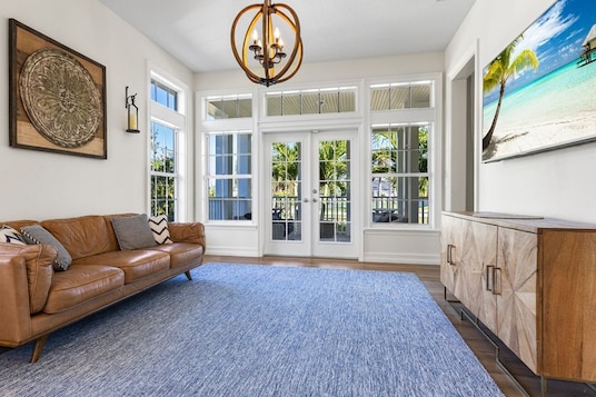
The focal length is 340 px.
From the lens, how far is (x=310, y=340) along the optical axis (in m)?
2.35

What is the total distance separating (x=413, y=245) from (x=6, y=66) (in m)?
5.07

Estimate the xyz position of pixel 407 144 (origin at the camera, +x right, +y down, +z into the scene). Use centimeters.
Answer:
(163, -82, 520)

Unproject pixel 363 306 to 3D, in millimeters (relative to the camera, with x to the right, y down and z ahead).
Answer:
(575, 964, 3094)

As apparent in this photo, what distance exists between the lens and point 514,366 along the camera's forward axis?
212cm

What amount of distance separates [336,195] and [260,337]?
11.1ft

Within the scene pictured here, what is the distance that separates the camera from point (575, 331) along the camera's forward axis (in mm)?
1599

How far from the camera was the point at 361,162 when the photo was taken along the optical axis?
5241 millimetres

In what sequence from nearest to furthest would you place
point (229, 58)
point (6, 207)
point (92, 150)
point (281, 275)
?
point (6, 207) → point (92, 150) → point (281, 275) → point (229, 58)

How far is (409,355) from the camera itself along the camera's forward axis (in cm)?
218

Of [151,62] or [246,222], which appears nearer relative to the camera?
[151,62]

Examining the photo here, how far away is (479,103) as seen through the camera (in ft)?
11.6

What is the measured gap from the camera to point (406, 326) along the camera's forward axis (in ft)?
8.70

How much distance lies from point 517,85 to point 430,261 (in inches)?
120

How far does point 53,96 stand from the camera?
2.93 m

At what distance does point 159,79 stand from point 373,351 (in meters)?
4.47

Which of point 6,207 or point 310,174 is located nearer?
point 6,207

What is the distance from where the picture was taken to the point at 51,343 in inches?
86.6

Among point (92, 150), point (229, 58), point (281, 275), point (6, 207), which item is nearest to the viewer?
point (6, 207)

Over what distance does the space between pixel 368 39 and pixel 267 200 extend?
112 inches

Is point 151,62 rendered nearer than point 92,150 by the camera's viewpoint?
No

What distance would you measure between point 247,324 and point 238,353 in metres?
0.47

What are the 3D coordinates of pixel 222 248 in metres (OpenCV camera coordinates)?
(-1.26, 0.83, 5.60)
